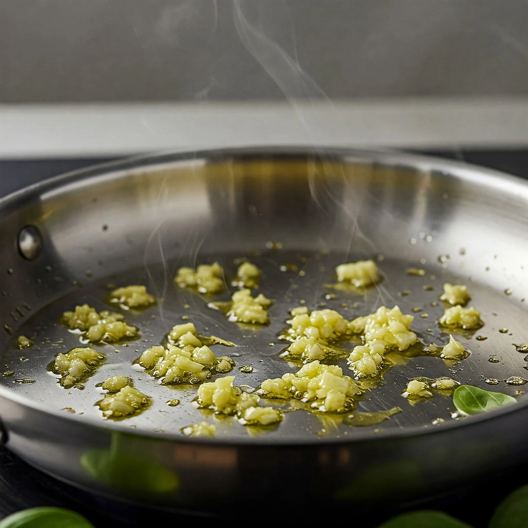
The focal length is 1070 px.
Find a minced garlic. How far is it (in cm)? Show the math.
Position in the image: (314, 387)
Endpoints: (261, 384), (358, 391)
Span in pixels = sqrt((358 - 261)^2 + (391 - 384)^2) = 97 px
Physical span: about 3.6 cm
Depth = focal length * physical span / span in pixels = 1070 * 3.6 / 97 = 39.7 cm
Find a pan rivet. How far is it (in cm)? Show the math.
Position in the image: (30, 242)
Endpoints: (28, 225), (31, 260)
Span in pixels = sqrt((31 - 28)^2 + (260 - 225)^2) = 35 px
Physical span: about 1.6 cm
Depth = focal length * physical span / span in pixels = 1070 * 1.6 / 35 = 48.9 cm
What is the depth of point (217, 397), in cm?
38.6
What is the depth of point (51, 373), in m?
0.414
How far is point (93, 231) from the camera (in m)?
0.518
